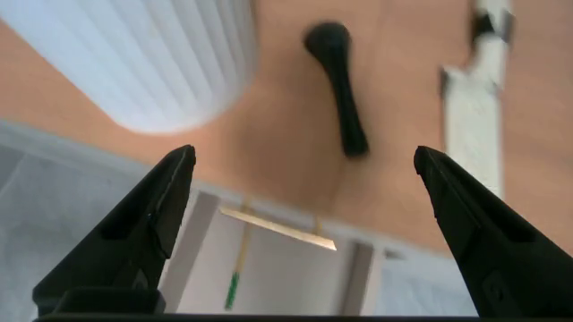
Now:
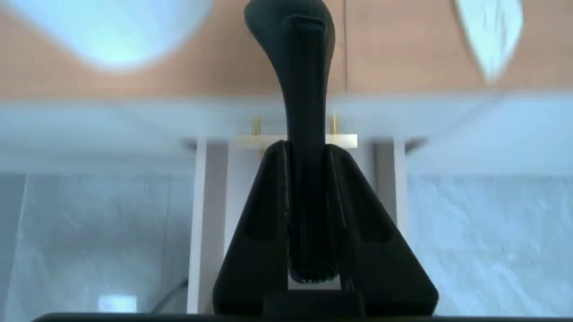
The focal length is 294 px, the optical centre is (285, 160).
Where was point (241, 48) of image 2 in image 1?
[248, 145]
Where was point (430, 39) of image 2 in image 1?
[419, 190]
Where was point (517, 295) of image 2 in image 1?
out of view
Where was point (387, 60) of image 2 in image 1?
[375, 198]
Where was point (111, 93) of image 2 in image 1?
[119, 149]
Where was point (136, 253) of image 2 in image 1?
hidden
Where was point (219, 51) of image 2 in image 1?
[228, 141]
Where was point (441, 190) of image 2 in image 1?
[418, 293]
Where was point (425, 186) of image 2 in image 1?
[402, 284]
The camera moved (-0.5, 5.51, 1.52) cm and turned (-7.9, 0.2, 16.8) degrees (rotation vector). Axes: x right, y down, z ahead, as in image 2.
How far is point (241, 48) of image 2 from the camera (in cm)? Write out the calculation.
In image 1: (248, 145)
Lens distortion: small
Without the rotation = (248, 145) rotated by (7.9, -0.2, -16.8) degrees = (238, 116)
Parallax in y = 116 - 48 = 68 px
Pixels from centre = 116 - 160 = -44 px
Depth = (focal length * move down - pixels from centre * move ahead) / parallax = (294 * 5.51 - (-44) * 1.52) / 68 = (1619.94 - (-66.88)) / 68 = 1686.82 / 68 = 24.8 cm
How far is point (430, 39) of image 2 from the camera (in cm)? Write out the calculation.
In image 1: (419, 190)
Lens distortion: small
Without the rotation = (419, 190) rotated by (7.9, -0.2, -16.8) degrees = (415, 110)
Parallax in y = 110 - 39 = 71 px
Pixels from centre = 110 - 160 = -50 px
Depth = (focal length * move down - pixels from centre * move ahead) / parallax = (294 * 5.51 - (-50) * 1.52) / 71 = (1619.94 - (-76)) / 71 = 1695.94 / 71 = 23.9 cm
